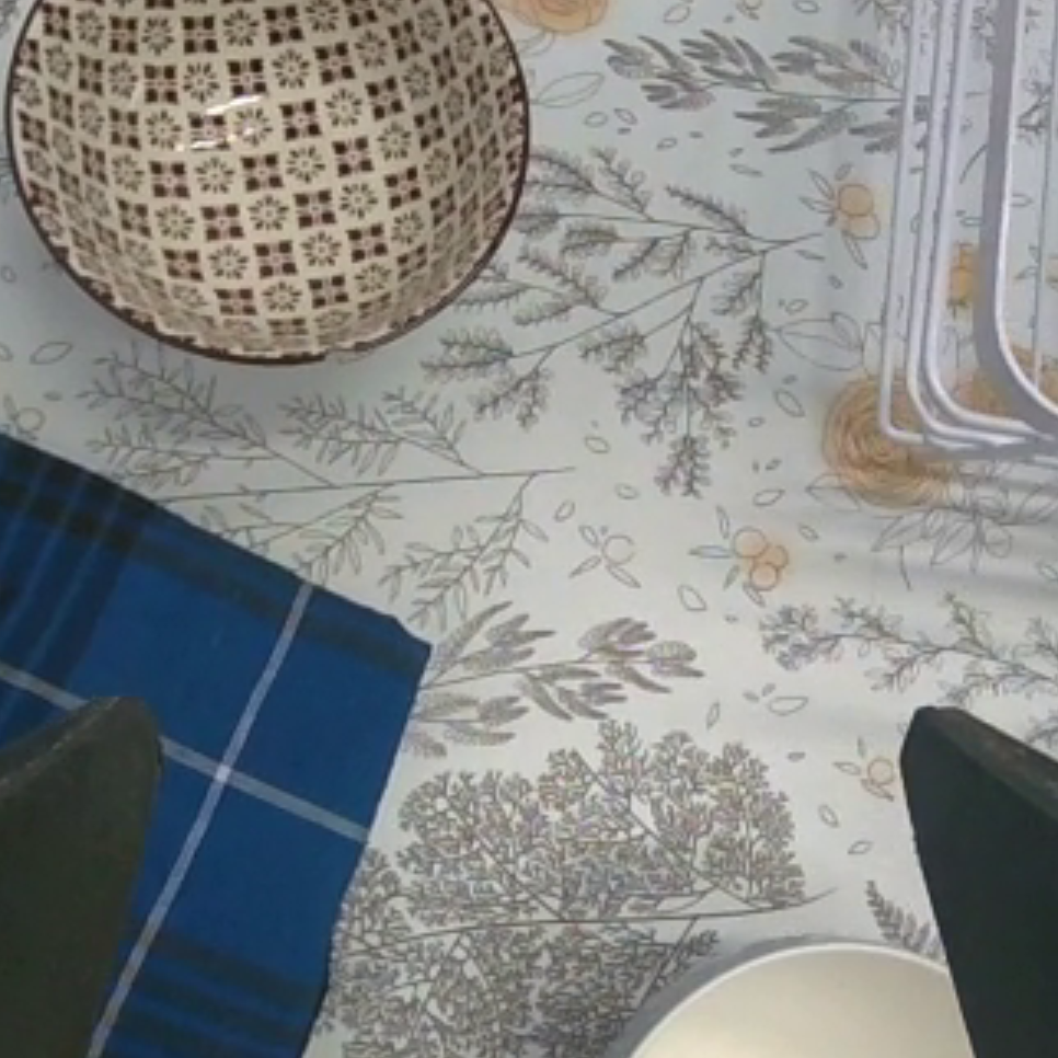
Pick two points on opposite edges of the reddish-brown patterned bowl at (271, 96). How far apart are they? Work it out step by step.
Actual size ≈ 11.6 cm
Edges: (8, 121), (527, 121)
Apparent size = 527 - 8 = 519 px
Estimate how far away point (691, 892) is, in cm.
34.3
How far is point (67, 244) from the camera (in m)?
0.284
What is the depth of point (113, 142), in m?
0.320
